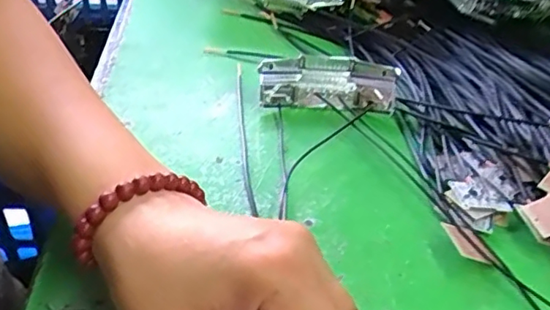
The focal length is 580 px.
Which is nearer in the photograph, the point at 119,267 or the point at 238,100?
the point at 119,267

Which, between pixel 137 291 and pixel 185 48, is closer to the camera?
pixel 137 291

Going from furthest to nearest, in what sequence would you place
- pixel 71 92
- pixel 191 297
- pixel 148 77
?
pixel 148 77 > pixel 71 92 > pixel 191 297

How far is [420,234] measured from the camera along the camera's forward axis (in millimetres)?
327

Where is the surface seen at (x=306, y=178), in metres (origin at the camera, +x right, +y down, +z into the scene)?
(0.019, 0.015, 0.358)

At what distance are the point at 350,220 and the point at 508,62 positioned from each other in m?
0.235

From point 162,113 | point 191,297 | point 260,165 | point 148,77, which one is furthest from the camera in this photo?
point 148,77

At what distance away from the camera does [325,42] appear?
20.00 inches

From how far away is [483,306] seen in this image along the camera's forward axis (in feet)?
0.967

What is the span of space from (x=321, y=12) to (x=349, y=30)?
0.039 metres

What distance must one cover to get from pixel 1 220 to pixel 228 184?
0.762 feet

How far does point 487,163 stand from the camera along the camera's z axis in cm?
36.4

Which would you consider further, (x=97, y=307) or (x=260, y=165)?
(x=260, y=165)

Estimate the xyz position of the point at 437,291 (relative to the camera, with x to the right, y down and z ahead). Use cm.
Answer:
(8.3, 7.0, 29.8)

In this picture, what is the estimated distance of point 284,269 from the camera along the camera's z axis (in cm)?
21.3

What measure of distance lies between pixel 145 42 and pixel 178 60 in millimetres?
48

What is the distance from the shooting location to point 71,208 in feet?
0.842

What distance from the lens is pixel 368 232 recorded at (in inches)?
12.87

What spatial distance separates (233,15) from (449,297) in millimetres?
366

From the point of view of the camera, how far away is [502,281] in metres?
0.307

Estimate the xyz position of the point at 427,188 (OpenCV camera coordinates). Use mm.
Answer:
(95, 21, 360)

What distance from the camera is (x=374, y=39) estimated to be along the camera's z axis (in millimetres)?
492

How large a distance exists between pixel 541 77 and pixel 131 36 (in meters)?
0.347
